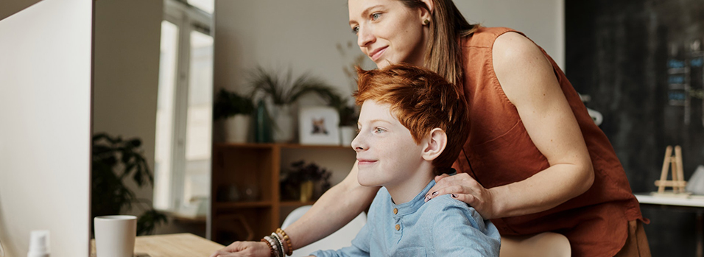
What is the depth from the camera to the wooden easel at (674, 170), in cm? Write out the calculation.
Edge pixels: (671, 145), (671, 194)
Real size across the line of sight ~ 34.1 cm
Apparent size = 194 - 145 = 49 px
Focal length ~ 540 px
Distance = focal length * real size / apparent size = 540 * 34.1 / 49 = 375.8 cm
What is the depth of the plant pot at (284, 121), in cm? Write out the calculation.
Edge pixels: (282, 105), (284, 143)
Real size across the line of sight ~ 29.0 cm
Apparent size = sqrt((284 - 282)**2 + (143 - 105)**2) = 38 px
Distance = focal length * real size / apparent size = 540 * 29.0 / 38 = 412.1 cm
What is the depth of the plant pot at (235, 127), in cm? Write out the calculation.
Edge pixels: (237, 114), (237, 143)
Real size across the line of sight ~ 21.0 cm
Apparent size = 143 - 114 = 29 px
Distance = focal length * real size / apparent size = 540 * 21.0 / 29 = 391.0 cm
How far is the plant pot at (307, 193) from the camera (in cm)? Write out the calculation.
Edge pixels: (307, 180), (306, 202)
Real size across the line of sight ~ 17.1 cm
Apparent size = sqrt((307 - 306)**2 + (202 - 180)**2) = 22 px
Distance = focal length * real size / apparent size = 540 * 17.1 / 22 = 419.7 cm
